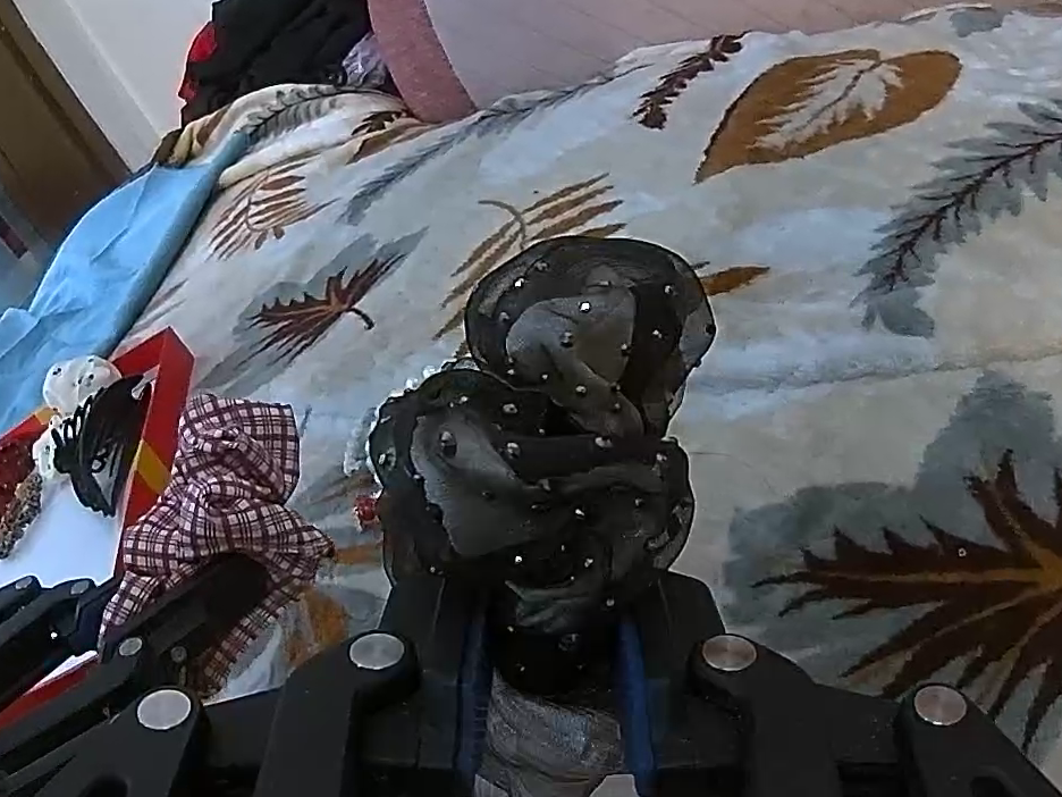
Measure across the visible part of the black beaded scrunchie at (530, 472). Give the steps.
Real size ≈ 3.9 cm
Edges: (465, 367), (684, 540)
Size in pixels = √((684 − 465)² + (540 − 367)²) = 279 px
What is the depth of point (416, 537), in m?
0.093
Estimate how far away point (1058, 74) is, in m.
0.267
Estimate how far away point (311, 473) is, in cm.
30.0
